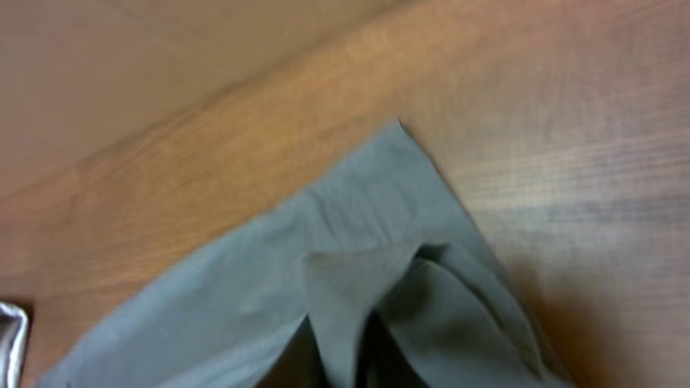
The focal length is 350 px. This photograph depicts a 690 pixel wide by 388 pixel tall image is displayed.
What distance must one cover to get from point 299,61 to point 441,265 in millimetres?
195

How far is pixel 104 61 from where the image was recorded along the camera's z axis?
289 millimetres

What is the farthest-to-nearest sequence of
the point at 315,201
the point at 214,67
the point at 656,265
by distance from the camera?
1. the point at 214,67
2. the point at 315,201
3. the point at 656,265

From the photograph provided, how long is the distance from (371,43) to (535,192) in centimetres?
15.1

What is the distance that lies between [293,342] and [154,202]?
0.326m

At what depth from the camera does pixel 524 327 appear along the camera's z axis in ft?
0.542

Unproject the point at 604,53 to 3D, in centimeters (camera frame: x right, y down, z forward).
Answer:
(13.3, -7.0, 17.5)

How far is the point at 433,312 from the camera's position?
18.8cm

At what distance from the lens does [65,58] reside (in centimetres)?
28.2

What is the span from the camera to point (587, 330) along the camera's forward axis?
0.155m

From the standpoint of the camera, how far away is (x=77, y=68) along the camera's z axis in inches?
11.56

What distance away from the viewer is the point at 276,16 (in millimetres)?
260

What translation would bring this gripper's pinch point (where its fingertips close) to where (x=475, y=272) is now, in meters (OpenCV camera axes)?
(0.070, 0.006, 0.086)

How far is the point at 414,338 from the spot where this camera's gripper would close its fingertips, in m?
0.112

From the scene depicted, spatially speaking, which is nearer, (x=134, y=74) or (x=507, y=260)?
(x=507, y=260)

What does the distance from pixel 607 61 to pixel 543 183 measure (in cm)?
6.8

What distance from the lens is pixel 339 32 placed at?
10.59 inches

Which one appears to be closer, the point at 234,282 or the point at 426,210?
the point at 426,210

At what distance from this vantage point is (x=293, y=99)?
0.278 m

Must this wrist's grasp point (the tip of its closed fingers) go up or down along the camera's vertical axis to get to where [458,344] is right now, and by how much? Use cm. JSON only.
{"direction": "down", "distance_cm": 4.3}

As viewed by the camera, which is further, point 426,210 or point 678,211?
point 426,210

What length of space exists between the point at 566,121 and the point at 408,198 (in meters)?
0.091

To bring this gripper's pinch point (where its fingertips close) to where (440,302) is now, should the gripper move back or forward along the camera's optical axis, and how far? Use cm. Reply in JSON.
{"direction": "forward", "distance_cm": 9.3}

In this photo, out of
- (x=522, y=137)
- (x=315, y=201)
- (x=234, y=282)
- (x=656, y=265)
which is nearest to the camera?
(x=656, y=265)

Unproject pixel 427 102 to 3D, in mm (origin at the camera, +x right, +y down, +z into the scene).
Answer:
(53, -56, 218)

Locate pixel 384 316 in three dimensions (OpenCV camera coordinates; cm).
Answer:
(2.4, 7.0, 19.9)

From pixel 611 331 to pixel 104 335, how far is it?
0.400 m
